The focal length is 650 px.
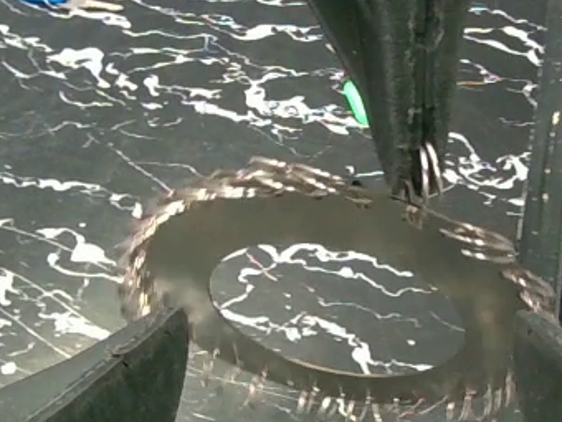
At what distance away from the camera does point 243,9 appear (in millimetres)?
570

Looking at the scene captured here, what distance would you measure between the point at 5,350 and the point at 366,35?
291mm

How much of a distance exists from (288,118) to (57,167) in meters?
0.16

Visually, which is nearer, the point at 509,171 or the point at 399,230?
the point at 399,230

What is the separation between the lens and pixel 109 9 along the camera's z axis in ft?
1.85

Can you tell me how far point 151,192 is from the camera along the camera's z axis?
17.16 inches

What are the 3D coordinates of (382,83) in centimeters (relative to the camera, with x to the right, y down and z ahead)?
(2.3, -2.8, 14.5)

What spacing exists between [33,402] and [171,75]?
0.44 m

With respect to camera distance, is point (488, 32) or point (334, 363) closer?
point (334, 363)

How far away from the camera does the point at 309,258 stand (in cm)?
40.2

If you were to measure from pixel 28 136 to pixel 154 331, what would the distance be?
378 mm

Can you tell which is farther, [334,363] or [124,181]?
[124,181]

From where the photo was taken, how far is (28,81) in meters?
0.50

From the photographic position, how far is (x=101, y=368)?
0.10 metres

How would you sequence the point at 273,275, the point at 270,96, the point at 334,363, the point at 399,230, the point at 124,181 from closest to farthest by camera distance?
the point at 399,230 < the point at 334,363 < the point at 273,275 < the point at 124,181 < the point at 270,96

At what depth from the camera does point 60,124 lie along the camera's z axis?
0.47m

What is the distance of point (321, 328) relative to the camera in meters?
0.37

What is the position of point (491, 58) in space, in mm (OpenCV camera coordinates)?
(178, -128, 537)

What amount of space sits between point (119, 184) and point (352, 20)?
0.30 metres

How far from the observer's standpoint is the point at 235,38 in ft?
1.78

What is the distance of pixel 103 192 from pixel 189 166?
0.191ft

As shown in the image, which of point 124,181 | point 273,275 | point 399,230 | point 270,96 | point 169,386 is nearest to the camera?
point 169,386

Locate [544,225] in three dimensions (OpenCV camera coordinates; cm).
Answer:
(17.9, 1.0, 42.4)
